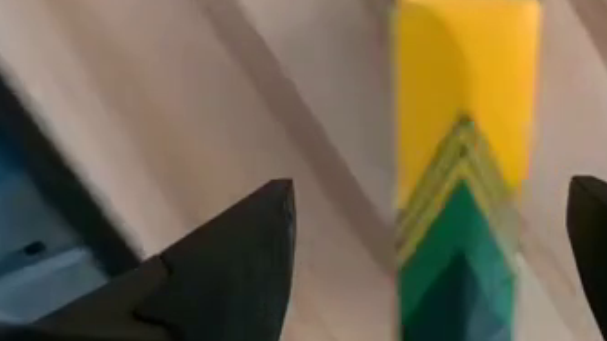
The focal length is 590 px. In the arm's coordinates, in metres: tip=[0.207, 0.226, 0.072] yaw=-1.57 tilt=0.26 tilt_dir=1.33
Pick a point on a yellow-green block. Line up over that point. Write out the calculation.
Yellow-green block: at (464, 118)
Where the gripper would land: (445, 189)
Offset right in the picture: about 0.003 m
Offset up in the picture: about 0.015 m
Picture right, in the arm's axes = (cos(yaw), sin(yaw)) = (cos(-1.57), sin(-1.57)) = (0.001, -1.000)
Picture up, in the arm's axes = (-sin(yaw), cos(yaw)) = (1.000, 0.001)
Move = offset right * picture right + offset up * picture up = 0.003 * (0.001, -1.000) + 0.015 * (1.000, 0.001) = (0.015, -0.003) m
Goal = tip + move = (0.207, 0.226) + (0.015, -0.003) = (0.222, 0.223) m
Length of the move = sqrt(0.015^2 + (-0.003)^2) = 0.015 m
Lined up before moving (within 0.02 m)? 0.015 < 0.02, so yes
